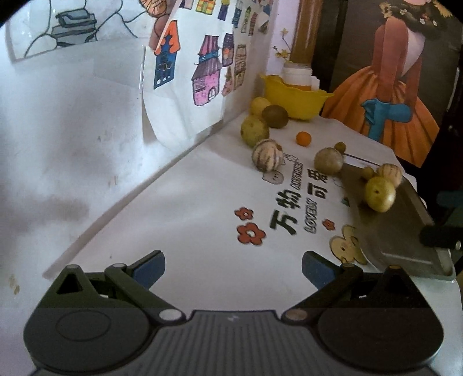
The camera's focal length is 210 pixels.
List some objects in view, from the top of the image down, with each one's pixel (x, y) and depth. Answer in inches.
1. paper with house drawings: [202, 57], 9.6 in
2. yellow plastic basket: [299, 104], 19.6 in
3. beige round fruit: [257, 105], 19.3 in
4. brown kiwi: [275, 116], 17.9 in
5. yellow-green round fruit: [253, 130], 13.9 in
6. small orange fruit: [303, 138], 16.2 in
7. beige round fruit: [341, 147], 16.5 in
8. striped cream gourd: [267, 155], 11.7 in
9. beige round fruit: [328, 161], 12.8 in
10. beige round fruit: [391, 172], 12.5 in
11. beige round fruit: [367, 172], 13.7 in
12. beige round fruit: [380, 194], 9.9 in
13. metal tray: [390, 237], 9.6 in

